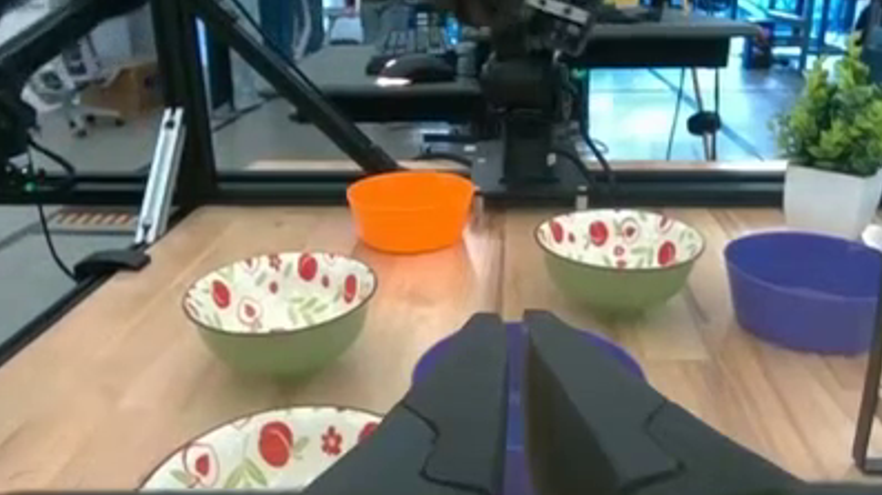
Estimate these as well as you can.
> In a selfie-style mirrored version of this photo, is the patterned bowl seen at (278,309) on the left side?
no
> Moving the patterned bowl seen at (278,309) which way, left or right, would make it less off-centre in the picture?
right
